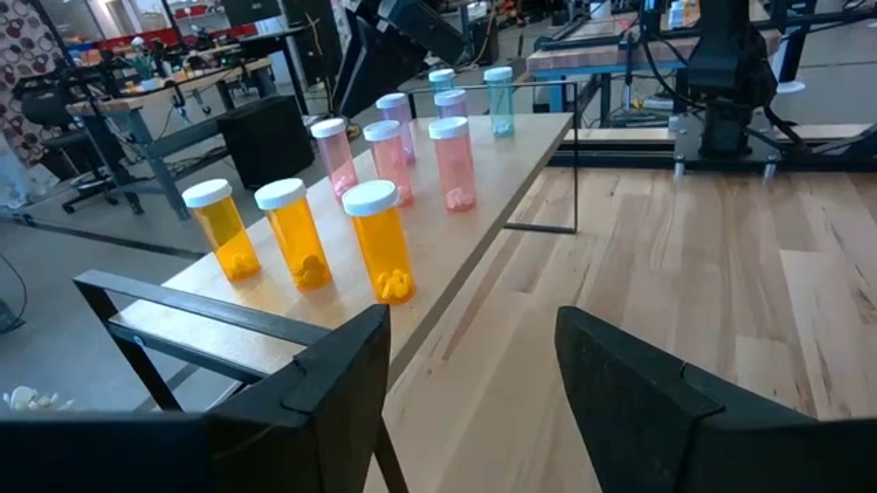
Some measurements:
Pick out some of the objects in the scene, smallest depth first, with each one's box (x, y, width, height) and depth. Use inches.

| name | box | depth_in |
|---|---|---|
| orange pill bottle | [343, 179, 74, 125] | 8.3 |
| orange pill bottle | [255, 178, 77, 114] | 9.2 |
| orange pill bottle | [182, 179, 78, 102] | 10.3 |
| wooden workbench | [114, 114, 457, 268] | 11.1 |
| pink pill bottle | [429, 116, 46, 96] | 11.8 |
| pink pill bottle | [363, 121, 51, 86] | 12.9 |
| pink pill bottle | [311, 118, 47, 83] | 13.7 |
| pink pill bottle | [375, 93, 40, 71] | 15.8 |
| wooden workbench | [384, 168, 493, 325] | 16.0 |
| black box | [218, 96, 96, 93] | 116.6 |
| black office chair | [21, 88, 97, 126] | 119.7 |
| wooden workbench | [67, 58, 204, 57] | 125.3 |

